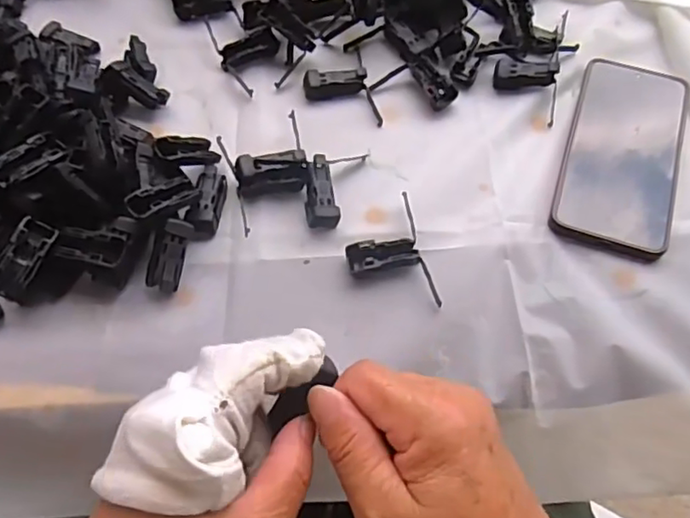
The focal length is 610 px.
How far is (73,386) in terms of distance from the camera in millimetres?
362

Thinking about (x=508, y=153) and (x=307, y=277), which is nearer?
(x=307, y=277)

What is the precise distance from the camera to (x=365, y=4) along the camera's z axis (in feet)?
1.543

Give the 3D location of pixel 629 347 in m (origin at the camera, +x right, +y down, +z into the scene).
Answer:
(0.175, 0.054, 0.374)

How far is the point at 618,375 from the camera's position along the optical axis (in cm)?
36.8

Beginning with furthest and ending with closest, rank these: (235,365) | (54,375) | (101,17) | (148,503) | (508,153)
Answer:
(101,17) > (508,153) > (54,375) > (235,365) > (148,503)

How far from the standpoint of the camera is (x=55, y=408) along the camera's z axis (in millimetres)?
357

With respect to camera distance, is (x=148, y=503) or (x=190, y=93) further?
(x=190, y=93)

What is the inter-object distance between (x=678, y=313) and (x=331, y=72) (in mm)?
295

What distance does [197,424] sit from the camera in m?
0.208

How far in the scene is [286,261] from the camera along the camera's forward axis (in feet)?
1.322

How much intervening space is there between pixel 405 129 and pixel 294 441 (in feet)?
0.921

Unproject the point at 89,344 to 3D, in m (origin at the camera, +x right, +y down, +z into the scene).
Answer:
(-0.156, 0.052, 0.373)

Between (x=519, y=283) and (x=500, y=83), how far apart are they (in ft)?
0.568

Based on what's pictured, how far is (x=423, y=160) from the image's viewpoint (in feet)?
1.458

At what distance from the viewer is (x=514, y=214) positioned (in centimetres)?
41.6

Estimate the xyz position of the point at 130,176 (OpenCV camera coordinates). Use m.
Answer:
(-0.143, -0.055, 0.405)

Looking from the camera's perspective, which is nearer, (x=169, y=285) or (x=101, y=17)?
(x=169, y=285)

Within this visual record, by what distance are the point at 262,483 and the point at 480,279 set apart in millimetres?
210

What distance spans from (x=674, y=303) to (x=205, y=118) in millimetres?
350

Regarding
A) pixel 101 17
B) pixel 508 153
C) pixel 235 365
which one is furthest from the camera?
pixel 101 17

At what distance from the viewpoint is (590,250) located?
410 mm

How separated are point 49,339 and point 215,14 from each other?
0.955 feet
